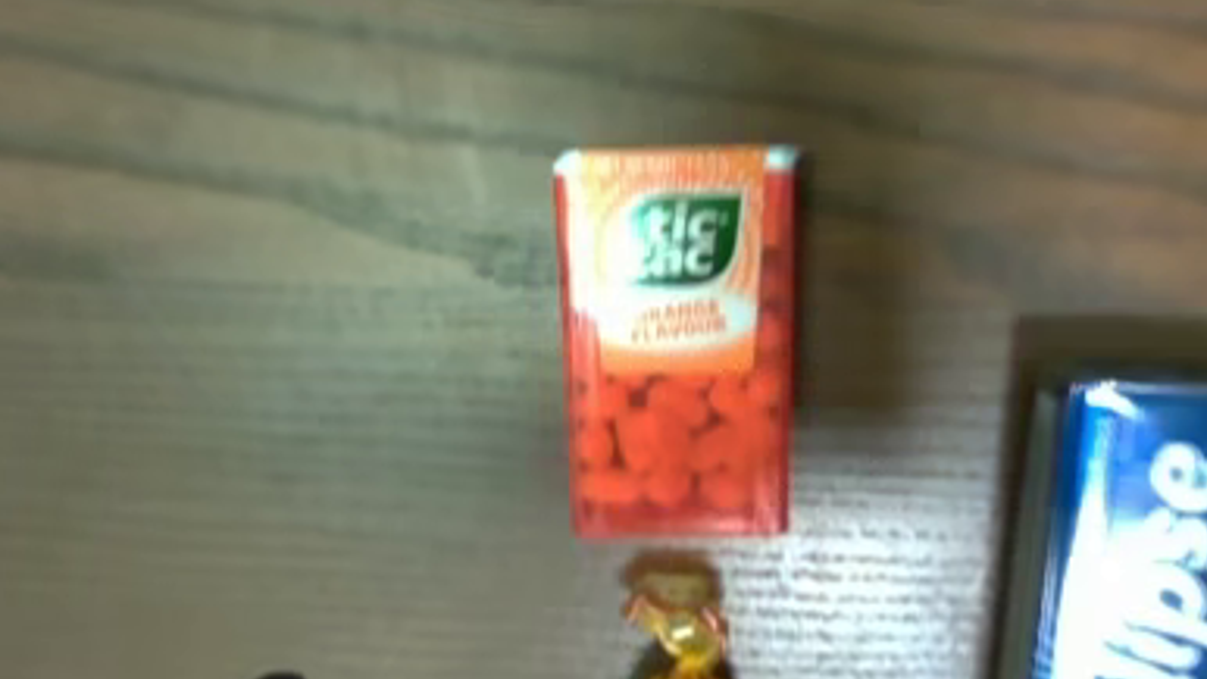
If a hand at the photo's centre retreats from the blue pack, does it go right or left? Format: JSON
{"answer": "left"}

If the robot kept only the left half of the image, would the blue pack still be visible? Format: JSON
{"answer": "no"}

